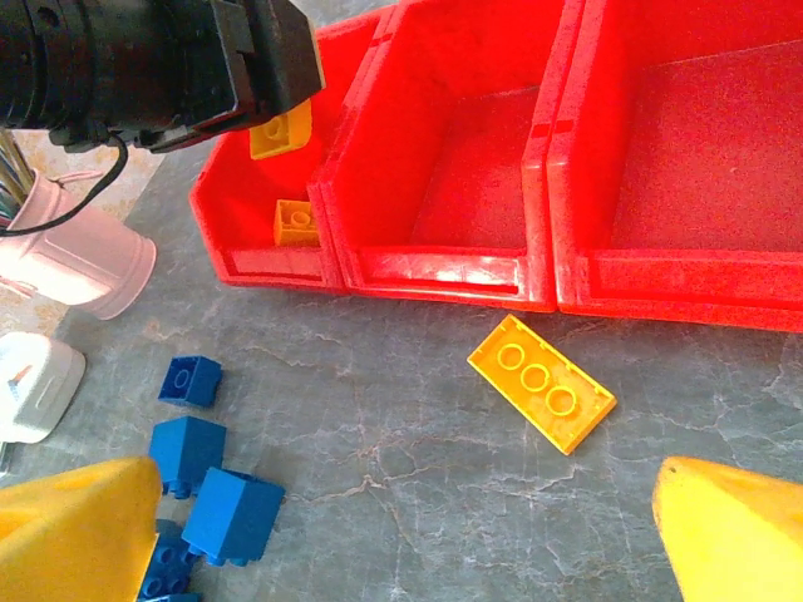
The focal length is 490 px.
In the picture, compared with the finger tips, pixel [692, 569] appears lower.
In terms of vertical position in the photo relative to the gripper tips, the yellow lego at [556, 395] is further up.
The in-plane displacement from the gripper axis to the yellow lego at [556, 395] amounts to 66mm to the right and 62mm down.
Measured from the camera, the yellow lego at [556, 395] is 216mm away.
